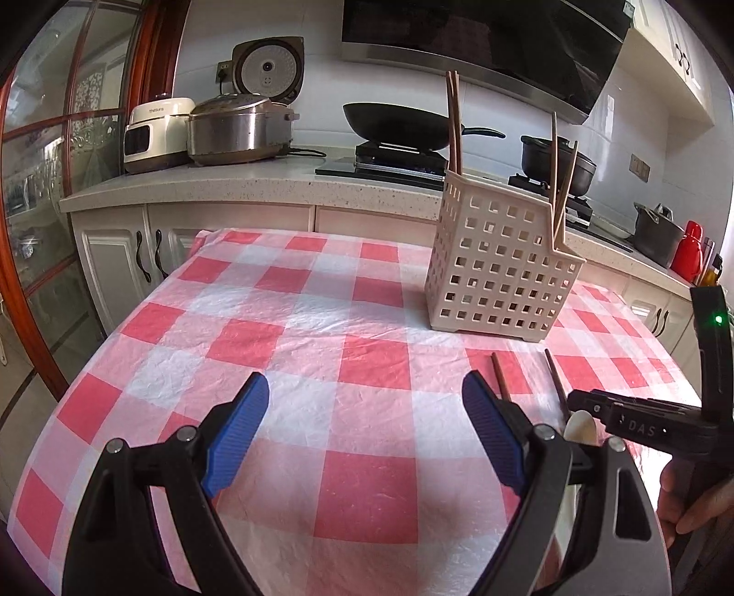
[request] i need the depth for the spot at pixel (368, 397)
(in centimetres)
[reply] 19.8
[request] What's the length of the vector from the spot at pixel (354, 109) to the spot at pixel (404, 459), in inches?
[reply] 25.9
